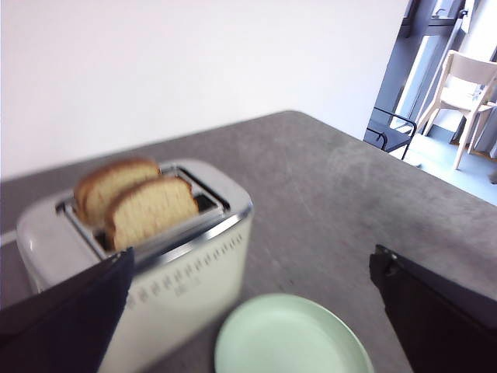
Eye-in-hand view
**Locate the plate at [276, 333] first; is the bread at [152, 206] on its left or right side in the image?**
left

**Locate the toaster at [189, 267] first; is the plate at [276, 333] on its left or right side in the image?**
right

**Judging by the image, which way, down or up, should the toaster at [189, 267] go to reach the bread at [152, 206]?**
up

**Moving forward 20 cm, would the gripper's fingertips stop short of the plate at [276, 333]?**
yes

